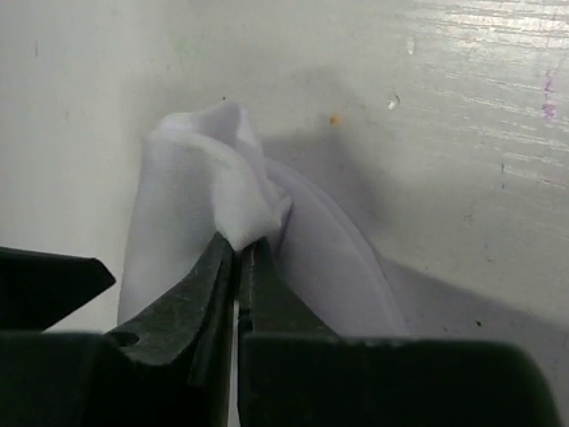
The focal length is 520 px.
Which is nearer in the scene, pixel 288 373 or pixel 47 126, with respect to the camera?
pixel 288 373

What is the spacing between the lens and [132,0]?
234 millimetres

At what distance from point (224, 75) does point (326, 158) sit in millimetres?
59

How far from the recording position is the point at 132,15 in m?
0.24

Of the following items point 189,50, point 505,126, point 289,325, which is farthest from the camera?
point 189,50

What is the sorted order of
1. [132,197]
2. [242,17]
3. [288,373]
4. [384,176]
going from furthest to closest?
[132,197], [242,17], [384,176], [288,373]

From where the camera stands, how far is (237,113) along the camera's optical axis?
0.15m

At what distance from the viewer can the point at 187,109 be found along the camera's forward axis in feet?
0.68

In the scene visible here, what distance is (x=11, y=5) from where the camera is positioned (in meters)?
0.41

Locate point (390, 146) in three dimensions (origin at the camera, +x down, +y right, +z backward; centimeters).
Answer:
(-1.7, 2.7, -13.2)

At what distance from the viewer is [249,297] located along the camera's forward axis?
0.10 meters

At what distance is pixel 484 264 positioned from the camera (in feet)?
0.38

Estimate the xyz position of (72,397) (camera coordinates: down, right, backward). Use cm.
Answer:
(1.1, -1.3, -3.2)

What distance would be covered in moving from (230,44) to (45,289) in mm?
125

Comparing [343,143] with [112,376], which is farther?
[343,143]

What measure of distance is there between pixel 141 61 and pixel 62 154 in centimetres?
14.2

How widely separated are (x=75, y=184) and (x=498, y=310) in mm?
282

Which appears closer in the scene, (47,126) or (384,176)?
(384,176)

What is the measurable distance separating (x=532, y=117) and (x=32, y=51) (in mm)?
379

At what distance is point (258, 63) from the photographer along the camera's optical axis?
0.17 m

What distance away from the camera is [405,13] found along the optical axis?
122 mm

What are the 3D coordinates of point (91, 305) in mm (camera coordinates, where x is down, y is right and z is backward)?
(58, -123, -327)

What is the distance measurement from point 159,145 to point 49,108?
0.25 m
